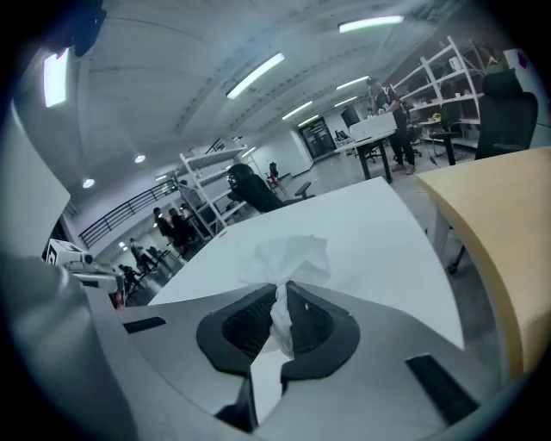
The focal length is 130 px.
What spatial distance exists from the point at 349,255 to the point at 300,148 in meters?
6.008

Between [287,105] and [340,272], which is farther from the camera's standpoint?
[287,105]

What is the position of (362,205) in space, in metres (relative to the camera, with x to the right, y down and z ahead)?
(0.176, -0.029, 0.257)

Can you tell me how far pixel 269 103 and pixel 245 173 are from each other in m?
4.047

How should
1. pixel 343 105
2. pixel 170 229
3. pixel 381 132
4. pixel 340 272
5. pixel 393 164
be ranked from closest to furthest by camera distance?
pixel 340 272 → pixel 381 132 → pixel 393 164 → pixel 170 229 → pixel 343 105

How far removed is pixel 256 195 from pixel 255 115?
4.199 meters

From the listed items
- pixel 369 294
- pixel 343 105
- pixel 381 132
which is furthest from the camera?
pixel 343 105

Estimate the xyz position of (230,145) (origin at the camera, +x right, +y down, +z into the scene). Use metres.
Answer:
(-1.703, -2.461, 3.843)

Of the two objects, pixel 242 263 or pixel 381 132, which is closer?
pixel 242 263

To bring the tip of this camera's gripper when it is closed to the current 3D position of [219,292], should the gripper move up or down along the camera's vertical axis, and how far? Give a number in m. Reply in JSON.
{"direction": "down", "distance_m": 0.104}

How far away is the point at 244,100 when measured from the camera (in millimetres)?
2634

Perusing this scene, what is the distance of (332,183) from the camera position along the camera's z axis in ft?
10.073

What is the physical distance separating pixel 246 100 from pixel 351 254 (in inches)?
164.39

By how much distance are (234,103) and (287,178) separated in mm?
3606

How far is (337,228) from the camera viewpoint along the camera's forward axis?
0.778 ft

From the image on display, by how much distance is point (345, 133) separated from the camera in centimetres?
470.8

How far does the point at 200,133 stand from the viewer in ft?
9.555

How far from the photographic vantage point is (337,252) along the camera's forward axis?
18.8cm

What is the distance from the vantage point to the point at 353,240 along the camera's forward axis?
0.191 metres

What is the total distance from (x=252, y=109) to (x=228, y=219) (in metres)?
3.378

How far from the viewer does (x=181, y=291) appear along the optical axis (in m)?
0.321

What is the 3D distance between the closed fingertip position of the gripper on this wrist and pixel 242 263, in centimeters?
22.0

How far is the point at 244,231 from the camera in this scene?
1.661ft

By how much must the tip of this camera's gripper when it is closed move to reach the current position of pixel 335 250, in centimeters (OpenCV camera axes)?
(9.3, -0.3, 8.8)

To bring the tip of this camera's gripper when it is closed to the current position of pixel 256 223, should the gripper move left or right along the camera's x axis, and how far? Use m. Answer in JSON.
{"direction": "left", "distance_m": 0.095}

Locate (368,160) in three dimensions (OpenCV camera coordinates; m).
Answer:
(2.530, -1.683, 3.165)

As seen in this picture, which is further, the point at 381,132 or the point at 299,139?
the point at 299,139
